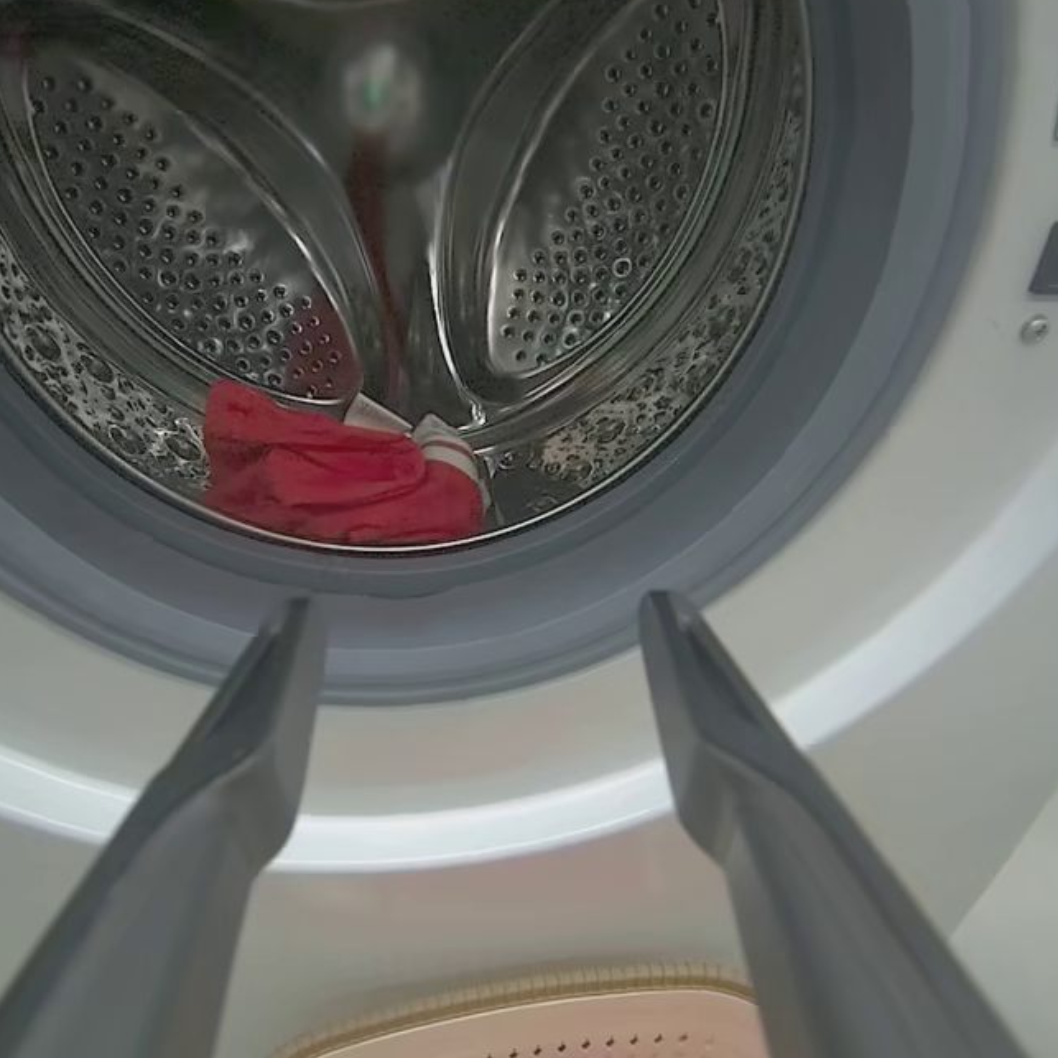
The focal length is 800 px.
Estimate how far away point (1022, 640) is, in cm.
28.5
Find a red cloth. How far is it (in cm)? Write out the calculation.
Position in the image: (326, 481)
Opposite edges: (204, 440), (481, 528)
Size in pixels = √((481 - 204)² + (528 - 440)²) = 291 px
Real size ≈ 12.3 cm
Depth = focal length · real size / size in pixels = 800 · 12.3 / 291 = 33.8 cm
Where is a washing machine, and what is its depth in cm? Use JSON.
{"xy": [844, 209], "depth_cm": 22.1}
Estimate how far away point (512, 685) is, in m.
0.293
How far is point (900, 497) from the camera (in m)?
0.263
